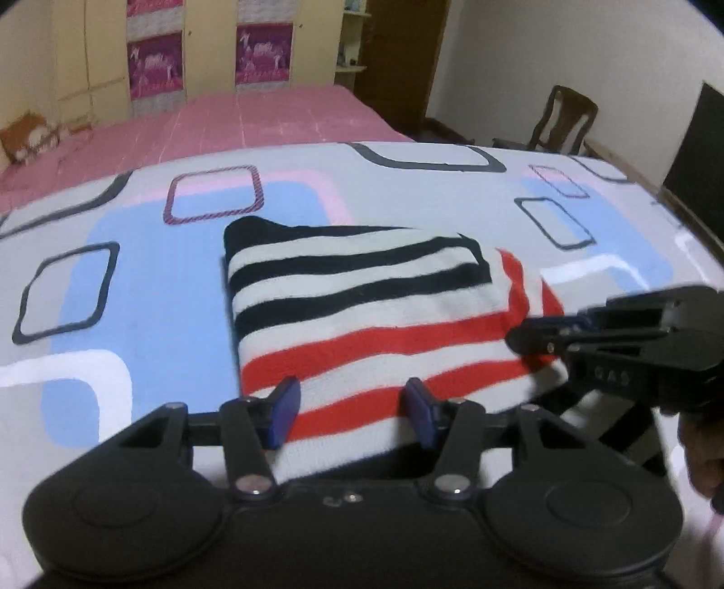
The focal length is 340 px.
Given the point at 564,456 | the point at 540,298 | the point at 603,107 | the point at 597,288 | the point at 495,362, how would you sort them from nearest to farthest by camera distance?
the point at 564,456 < the point at 495,362 < the point at 540,298 < the point at 597,288 < the point at 603,107

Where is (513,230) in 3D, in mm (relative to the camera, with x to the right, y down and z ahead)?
(178, -93, 348)

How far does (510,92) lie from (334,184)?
2.61 metres

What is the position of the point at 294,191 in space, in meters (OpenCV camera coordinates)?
(-0.065, -0.126, 0.336)

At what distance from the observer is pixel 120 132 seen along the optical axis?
3.686 ft

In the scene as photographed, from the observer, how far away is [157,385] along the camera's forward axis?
0.18 m

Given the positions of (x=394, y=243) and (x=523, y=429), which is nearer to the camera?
(x=523, y=429)

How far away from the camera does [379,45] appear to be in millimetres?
2179

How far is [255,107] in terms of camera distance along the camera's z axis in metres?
1.24

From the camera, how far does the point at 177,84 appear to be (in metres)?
1.57

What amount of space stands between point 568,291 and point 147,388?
36.5cm

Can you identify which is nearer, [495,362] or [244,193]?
[495,362]

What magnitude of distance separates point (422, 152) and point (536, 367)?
0.39 m

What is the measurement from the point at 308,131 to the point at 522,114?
193.6 centimetres

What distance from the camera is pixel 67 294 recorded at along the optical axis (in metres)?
0.21

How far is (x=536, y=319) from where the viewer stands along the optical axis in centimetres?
18.2

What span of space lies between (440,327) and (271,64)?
2323 mm

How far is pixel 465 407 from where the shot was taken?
10.2cm

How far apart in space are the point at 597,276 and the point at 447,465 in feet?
1.22

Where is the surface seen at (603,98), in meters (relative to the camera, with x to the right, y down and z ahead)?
(1.549, -1.341, 1.380)

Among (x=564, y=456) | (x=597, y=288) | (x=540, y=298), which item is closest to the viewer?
(x=564, y=456)

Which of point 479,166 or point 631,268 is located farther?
point 479,166

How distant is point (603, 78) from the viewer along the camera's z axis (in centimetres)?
130.9
